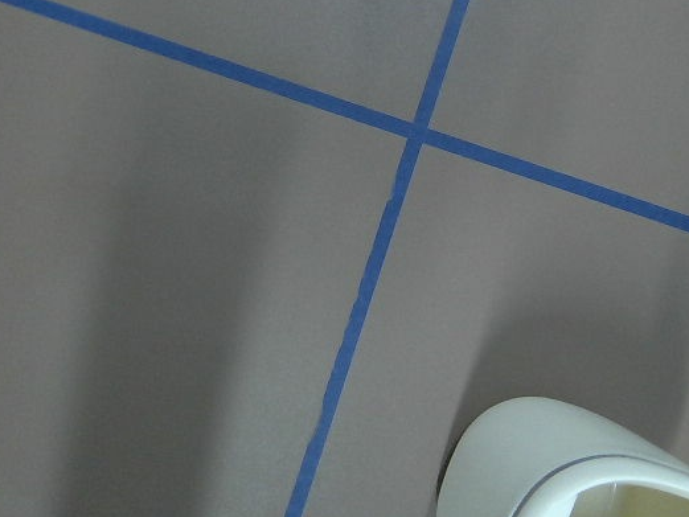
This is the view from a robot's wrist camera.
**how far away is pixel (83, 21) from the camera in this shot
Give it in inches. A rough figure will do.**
15

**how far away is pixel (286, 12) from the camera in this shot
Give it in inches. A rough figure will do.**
15

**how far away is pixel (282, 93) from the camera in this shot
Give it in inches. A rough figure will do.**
15

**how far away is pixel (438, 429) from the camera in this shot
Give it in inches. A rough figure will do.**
15

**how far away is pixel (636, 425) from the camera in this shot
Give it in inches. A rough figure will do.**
16

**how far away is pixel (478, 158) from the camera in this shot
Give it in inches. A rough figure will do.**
15

